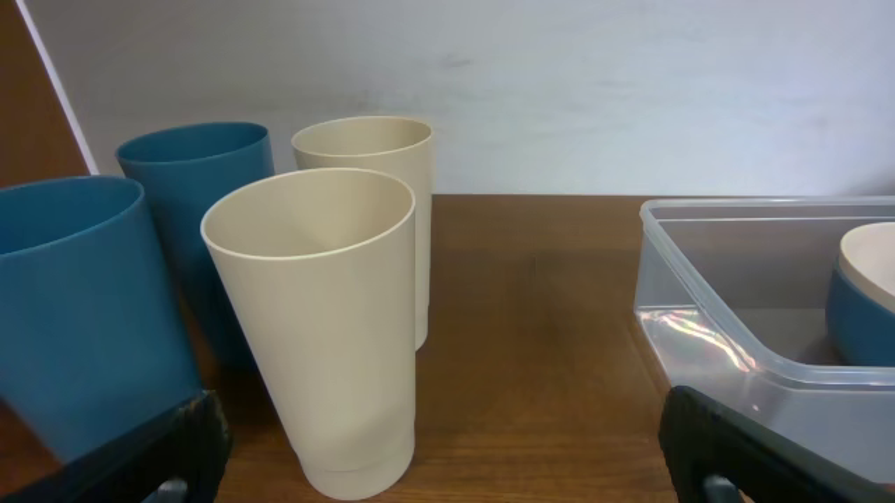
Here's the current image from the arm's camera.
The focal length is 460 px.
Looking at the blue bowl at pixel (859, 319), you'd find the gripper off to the left in this shot.
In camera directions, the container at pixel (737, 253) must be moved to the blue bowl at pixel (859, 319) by 3.2 cm right, 4.3 cm down and 7.6 cm back.
